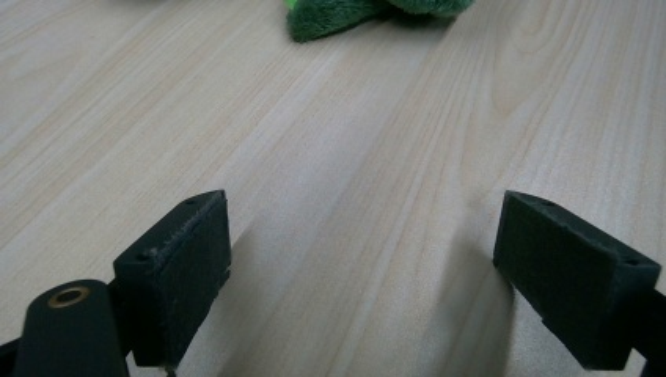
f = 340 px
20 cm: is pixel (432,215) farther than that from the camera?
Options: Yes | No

No

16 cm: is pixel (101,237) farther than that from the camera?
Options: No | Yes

No

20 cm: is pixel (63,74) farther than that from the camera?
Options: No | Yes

No

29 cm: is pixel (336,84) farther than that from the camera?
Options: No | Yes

No

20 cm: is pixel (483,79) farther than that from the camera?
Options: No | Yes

No

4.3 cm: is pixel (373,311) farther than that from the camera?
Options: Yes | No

Yes

